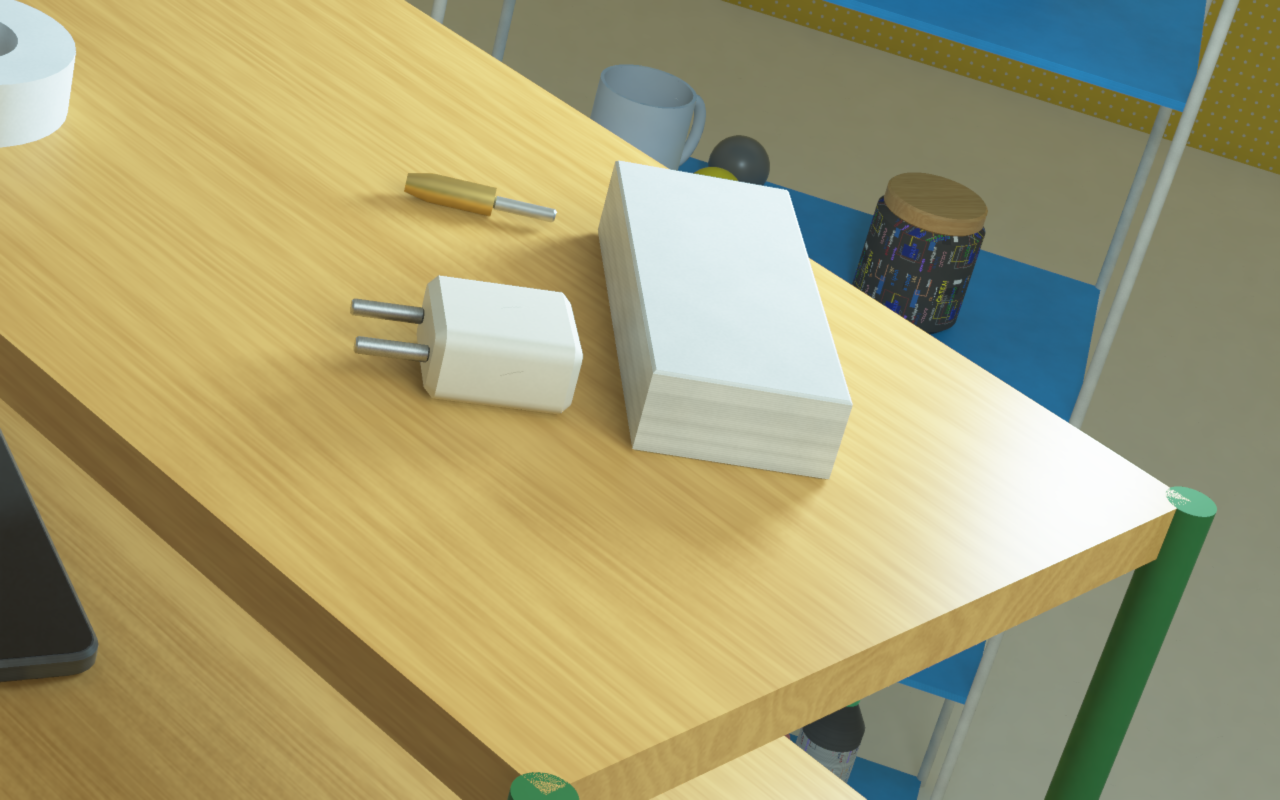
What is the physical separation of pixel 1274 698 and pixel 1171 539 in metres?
2.150

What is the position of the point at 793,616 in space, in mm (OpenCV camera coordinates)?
(36, 50, 606)

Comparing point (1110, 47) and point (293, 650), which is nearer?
point (293, 650)

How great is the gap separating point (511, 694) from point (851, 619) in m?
0.095

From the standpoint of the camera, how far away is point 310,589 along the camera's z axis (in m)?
0.571

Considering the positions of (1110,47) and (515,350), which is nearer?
(515,350)

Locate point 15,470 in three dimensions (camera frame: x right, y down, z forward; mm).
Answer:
(-199, 22, 834)

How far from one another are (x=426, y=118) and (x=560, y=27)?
314.3 cm

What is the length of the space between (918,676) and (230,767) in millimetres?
1440

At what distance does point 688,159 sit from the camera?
7.380ft

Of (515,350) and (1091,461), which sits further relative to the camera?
(1091,461)

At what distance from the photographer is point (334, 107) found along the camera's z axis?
785mm

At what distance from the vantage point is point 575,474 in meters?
0.637

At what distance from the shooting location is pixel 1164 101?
1871 millimetres

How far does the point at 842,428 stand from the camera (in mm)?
655

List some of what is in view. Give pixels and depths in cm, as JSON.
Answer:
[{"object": "box", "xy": [719, 324], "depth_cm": 67.0}]

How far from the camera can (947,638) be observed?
2.070 feet

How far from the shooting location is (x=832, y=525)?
25.40 inches
